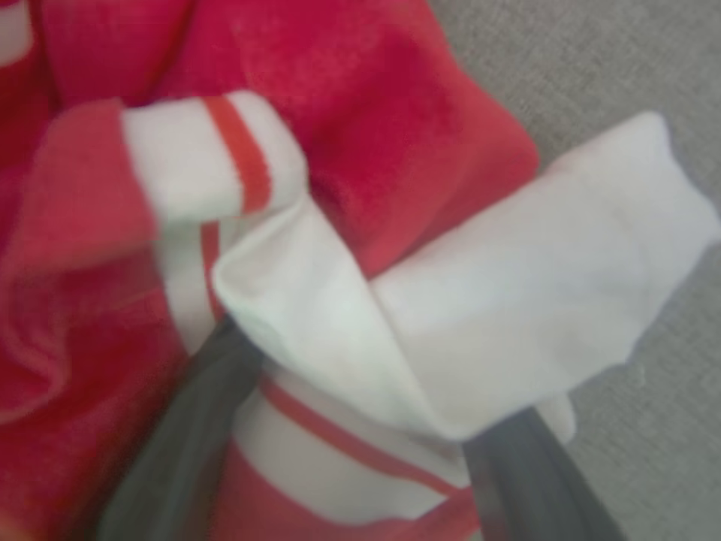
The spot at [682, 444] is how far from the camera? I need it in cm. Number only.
8.8
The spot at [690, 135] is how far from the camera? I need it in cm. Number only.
7.1
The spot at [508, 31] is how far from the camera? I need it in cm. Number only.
7.0
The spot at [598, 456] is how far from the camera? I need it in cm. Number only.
9.0
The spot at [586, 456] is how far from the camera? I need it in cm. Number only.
9.0
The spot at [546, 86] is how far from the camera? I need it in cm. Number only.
7.1
